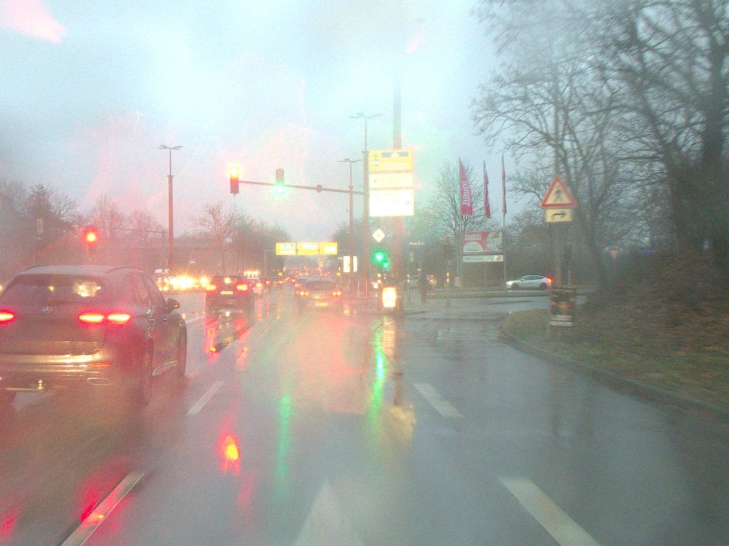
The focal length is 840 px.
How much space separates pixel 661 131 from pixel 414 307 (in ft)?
56.3

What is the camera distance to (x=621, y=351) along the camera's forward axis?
52.9 ft

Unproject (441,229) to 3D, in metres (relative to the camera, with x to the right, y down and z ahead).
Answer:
(3.51, -1.87, 38.05)

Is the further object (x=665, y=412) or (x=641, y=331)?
(x=641, y=331)

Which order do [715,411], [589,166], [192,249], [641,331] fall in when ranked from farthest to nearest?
[192,249], [589,166], [641,331], [715,411]

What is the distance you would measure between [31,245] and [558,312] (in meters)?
13.9

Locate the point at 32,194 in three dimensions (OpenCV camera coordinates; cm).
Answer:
(-345, -78, 858)

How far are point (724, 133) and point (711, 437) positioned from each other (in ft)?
38.7

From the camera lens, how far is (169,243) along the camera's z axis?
7071 centimetres

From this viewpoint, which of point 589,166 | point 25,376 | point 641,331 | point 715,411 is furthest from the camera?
point 589,166

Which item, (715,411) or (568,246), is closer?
(715,411)

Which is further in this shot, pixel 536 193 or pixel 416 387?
pixel 416 387

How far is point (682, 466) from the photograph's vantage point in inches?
275

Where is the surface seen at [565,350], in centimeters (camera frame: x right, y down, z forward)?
(399, 147, 1672)

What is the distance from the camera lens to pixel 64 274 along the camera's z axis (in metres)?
8.51

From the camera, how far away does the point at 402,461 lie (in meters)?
37.7

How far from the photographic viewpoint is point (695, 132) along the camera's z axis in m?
19.8

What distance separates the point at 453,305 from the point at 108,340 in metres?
30.3

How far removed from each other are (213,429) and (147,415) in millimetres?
817

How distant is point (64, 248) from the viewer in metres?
8.50

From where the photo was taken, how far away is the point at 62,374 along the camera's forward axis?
8321 millimetres

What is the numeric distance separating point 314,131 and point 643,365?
26.3 m

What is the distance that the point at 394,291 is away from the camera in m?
36.3
